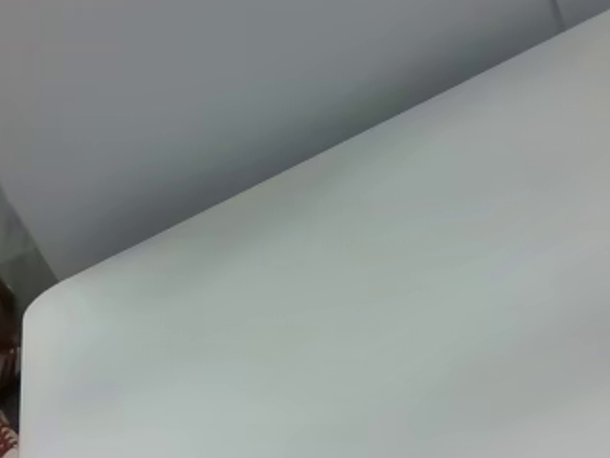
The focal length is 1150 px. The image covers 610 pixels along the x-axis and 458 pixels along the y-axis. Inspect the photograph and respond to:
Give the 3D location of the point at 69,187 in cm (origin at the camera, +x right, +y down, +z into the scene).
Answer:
(-16.1, -2.8, 78.7)

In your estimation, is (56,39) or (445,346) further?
(56,39)

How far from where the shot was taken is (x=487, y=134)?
0.694 meters

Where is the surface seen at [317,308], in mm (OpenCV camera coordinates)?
(7, 41, 601)

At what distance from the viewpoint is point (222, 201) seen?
2.643 ft

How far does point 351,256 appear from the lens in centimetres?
63.5

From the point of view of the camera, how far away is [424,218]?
638mm

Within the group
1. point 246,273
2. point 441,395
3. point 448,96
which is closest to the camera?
point 441,395

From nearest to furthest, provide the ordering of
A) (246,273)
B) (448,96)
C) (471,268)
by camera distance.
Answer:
1. (471,268)
2. (246,273)
3. (448,96)

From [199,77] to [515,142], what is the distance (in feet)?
0.719

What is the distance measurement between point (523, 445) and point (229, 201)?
35.8cm

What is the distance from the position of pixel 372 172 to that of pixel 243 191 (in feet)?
0.324

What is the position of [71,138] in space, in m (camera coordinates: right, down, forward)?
(-0.156, -0.061, 0.773)

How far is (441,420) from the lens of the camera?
48.2 centimetres

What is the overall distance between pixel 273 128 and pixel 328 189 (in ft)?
0.306

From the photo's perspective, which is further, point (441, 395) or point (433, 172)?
point (433, 172)

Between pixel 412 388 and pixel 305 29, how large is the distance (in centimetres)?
33.0

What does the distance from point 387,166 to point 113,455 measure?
0.258 metres

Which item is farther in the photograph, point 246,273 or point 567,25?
point 567,25

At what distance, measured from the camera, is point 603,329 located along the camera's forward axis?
0.493m

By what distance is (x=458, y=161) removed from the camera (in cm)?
68.0

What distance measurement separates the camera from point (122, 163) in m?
0.785

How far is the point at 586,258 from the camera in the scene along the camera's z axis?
1.782 feet
